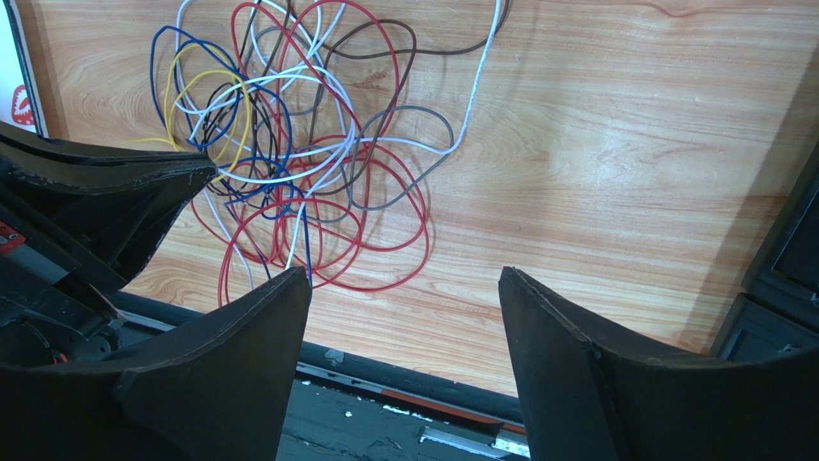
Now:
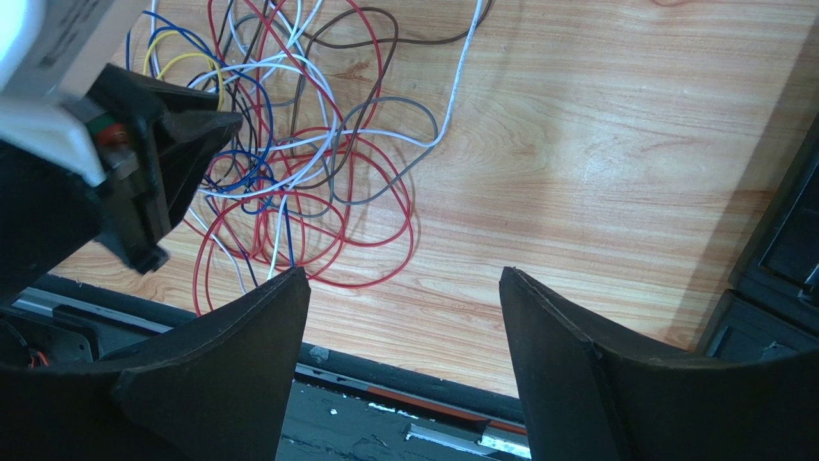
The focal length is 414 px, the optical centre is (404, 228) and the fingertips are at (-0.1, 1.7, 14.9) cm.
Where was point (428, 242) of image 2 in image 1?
[443, 247]
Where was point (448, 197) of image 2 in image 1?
[463, 203]
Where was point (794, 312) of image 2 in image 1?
[808, 316]
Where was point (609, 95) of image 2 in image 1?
[621, 103]
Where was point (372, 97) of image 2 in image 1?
[390, 105]
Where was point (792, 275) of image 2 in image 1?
[805, 279]
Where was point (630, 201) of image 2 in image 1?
[643, 206]
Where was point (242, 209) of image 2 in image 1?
[261, 214]
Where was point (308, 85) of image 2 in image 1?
[326, 94]
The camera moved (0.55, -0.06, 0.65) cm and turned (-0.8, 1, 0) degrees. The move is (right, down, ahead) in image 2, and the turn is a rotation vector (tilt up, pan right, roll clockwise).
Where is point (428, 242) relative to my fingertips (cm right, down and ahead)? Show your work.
In image 1: (443, 247)
Lens distortion: small
Without the rotation = (443, 247) rotated by (0.8, -1, 0) degrees = (436, 241)
Parallax in x = 436 - 428 = 8 px, too small to triangulate
Depth: about 26.7 cm
Right of the camera = (x - centre x) * depth / focal length = (428 - 404) * 26.7 / 414 = 1.5 cm
Down from the camera = (y - centre y) * depth / focal length = (242 - 228) * 26.7 / 414 = 0.9 cm
From the fingertips = (right, down, depth) - fingertips = (1.5, 0.9, 26.7) - (-0.1, 1.7, 14.9) = (1.6, -0.8, 11.8) cm
Between the fingers? no
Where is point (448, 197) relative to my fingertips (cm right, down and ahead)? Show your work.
In image 1: (463, 203)
Lens distortion: small
Without the rotation = (463, 203) rotated by (0.8, -1, 0) degrees = (456, 197)
Parallax in x = 456 - 448 = 8 px, too small to triangulate
Depth: about 25.3 cm
Right of the camera = (x - centre x) * depth / focal length = (448 - 404) * 25.3 / 414 = 2.7 cm
Down from the camera = (y - centre y) * depth / focal length = (197 - 228) * 25.3 / 414 = -1.9 cm
From the fingertips = (right, down, depth) - fingertips = (2.7, -1.9, 25.3) - (-0.1, 1.7, 14.9) = (2.8, -3.6, 10.4) cm
Between the fingers? no
